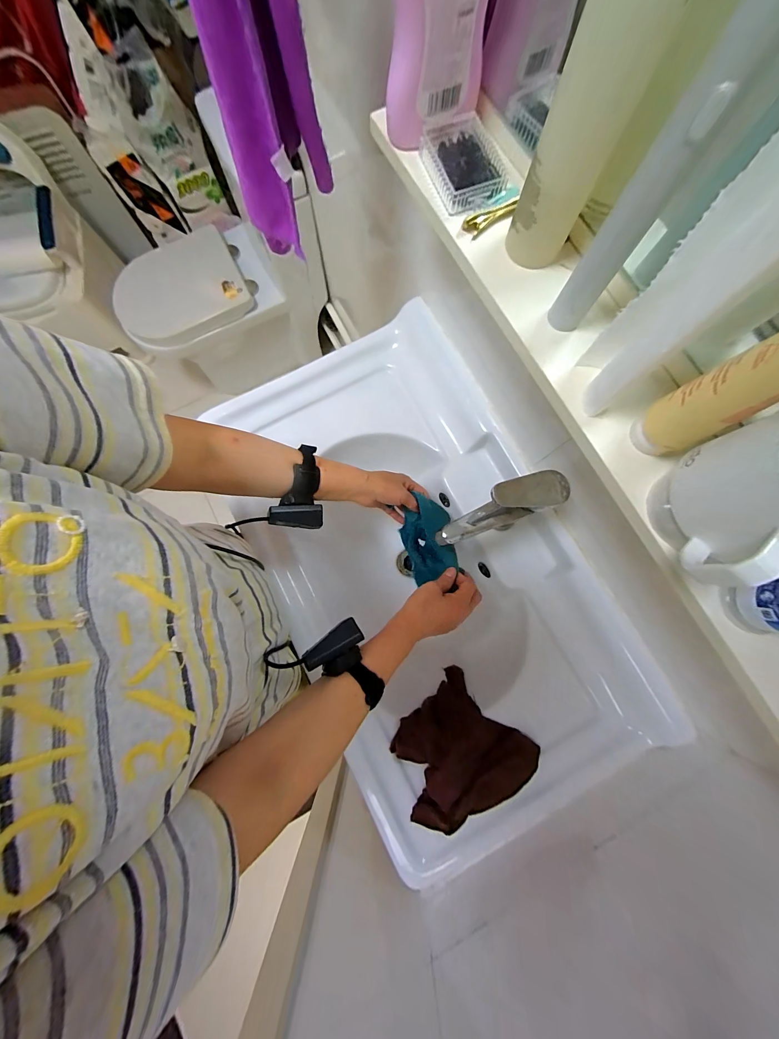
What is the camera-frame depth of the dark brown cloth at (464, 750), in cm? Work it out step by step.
Edges: (508, 726), (413, 822)
True size parallel to the image plane ~ 21.8 cm
Size in the image = sqrt((508 - 413)**2 + (822 - 726)**2) = 135 px
Focal length ~ 330 px
Depth = focal length * true size / size in the image = 330 * 21.8 / 135 = 53.3 cm
